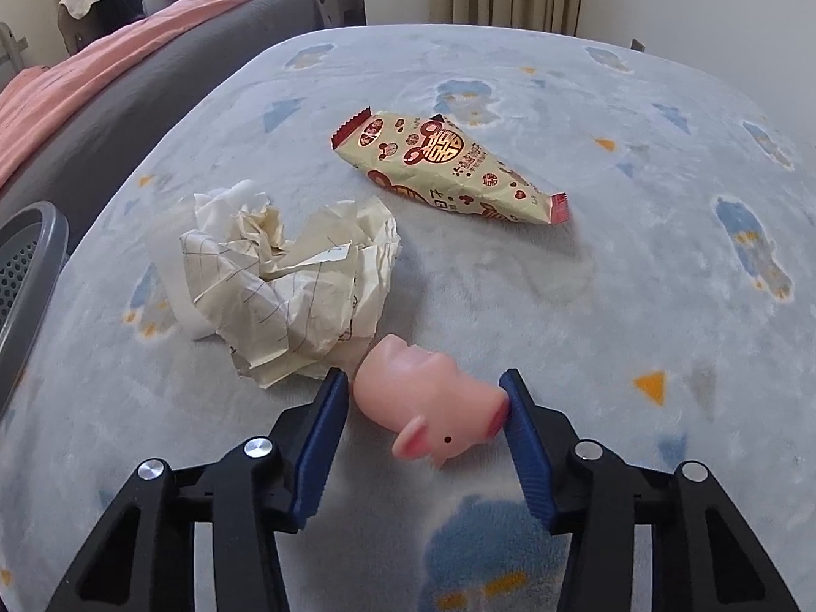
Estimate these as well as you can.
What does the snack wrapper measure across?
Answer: 40 mm
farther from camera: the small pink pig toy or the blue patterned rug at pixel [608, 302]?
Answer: the blue patterned rug
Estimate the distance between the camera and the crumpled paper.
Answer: 113 mm
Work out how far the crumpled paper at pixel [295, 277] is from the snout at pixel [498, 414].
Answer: 74 mm
